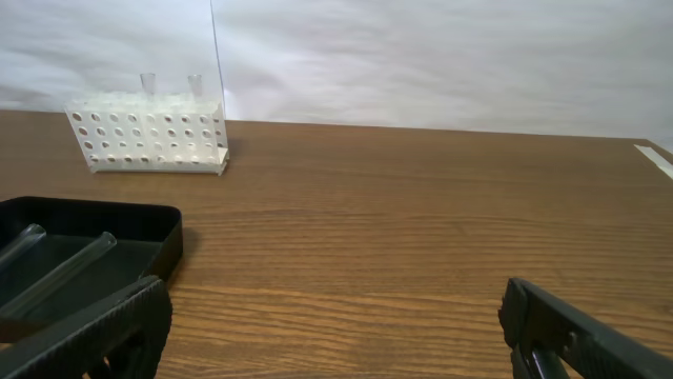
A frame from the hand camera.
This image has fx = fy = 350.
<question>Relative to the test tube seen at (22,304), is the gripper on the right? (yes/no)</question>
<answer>Yes</answer>
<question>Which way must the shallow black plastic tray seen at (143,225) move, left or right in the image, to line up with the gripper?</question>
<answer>right</answer>
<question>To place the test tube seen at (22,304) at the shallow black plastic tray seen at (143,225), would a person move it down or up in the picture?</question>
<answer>up</answer>
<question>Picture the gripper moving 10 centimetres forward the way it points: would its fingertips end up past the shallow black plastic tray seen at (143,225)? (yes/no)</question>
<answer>No</answer>
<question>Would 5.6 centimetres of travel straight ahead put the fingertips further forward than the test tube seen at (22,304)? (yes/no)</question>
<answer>No</answer>
